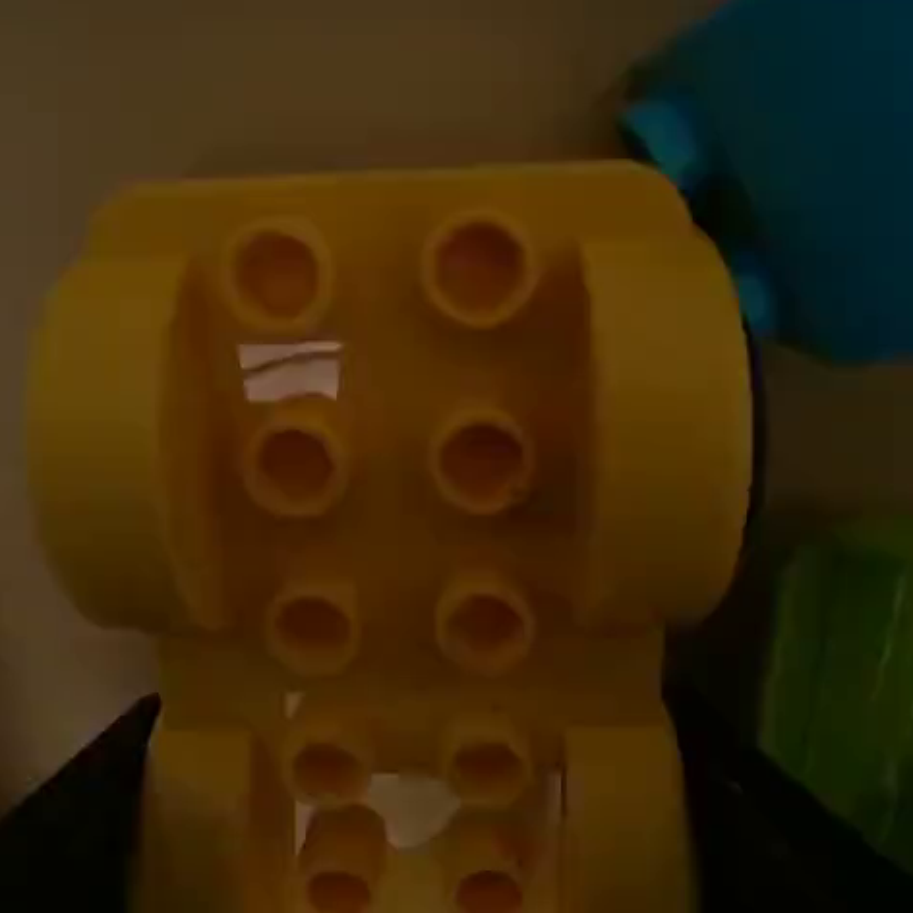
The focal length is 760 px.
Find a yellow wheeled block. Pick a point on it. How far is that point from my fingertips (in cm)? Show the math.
Where the fingertips would meet: at (418, 734), depth ≈ 9.5 cm
Yellow wheeled block: at (391, 441), depth ≈ 6.3 cm
Forward = object depth - fingertip depth = 6.3 - 9.5 = -3.2 cm
Right of the fingertips ≈ -0.2 cm
Down from the fingertips ≈ -3.6 cm
Straight-line distance = sqrt(forward^2 + right^2 + down^2) = sqrt((-3.2)^2 + (-0.2)^2 + (-3.6)^2) = 4.8 cm
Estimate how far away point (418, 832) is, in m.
0.077
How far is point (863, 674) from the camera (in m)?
0.080
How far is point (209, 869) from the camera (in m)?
0.067
